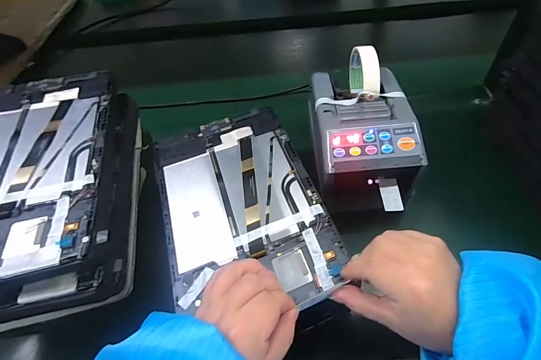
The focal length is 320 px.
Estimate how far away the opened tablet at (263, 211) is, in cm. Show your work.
Edge pixels: (199, 126), (198, 307)
Real size ≈ 18.5 cm
Apparent size = √((199 − 198)² + (307 − 126)²) = 181 px
Depth = focal length × real size / apparent size = 320 × 18.5 / 181 = 32.7 cm
